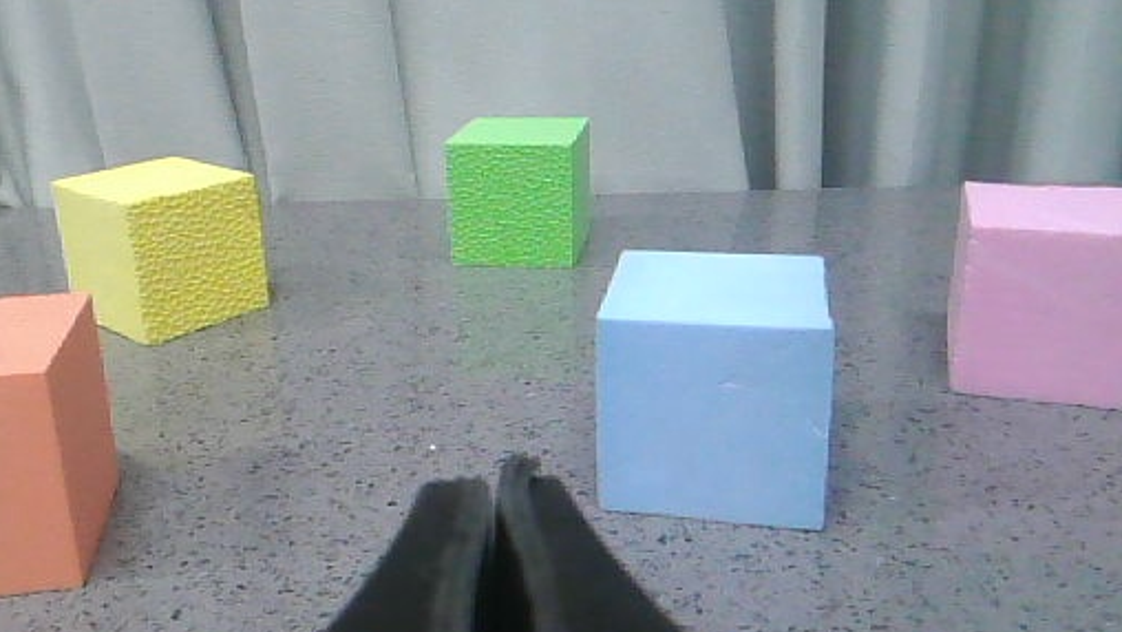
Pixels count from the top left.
Q: If the frame were rotated by two half-turns, where would the pink cube at (x=1070, y=275) sit relative to the green cube at (x=520, y=171), left or right?
A: right
Q: Which direction word would guide someone correctly about where the yellow cube at (x=162, y=235) is relative to the green cube at (x=520, y=171), right or left?
A: left
Q: Suppose the image were accidentally flipped horizontally. Would the yellow cube at (x=162, y=235) then show up to the right or left of the pink cube at (x=1070, y=275)?
A: right
Q: If the robot must leave behind whichever item appears nearer the bottom of the photo, which of the green cube at (x=520, y=171) or the pink cube at (x=1070, y=275) does it take?
A: the green cube
Q: Assuming identical actual sizes, which would cover more pixels: the green cube at (x=520, y=171) or the pink cube at (x=1070, y=275)?
A: the pink cube
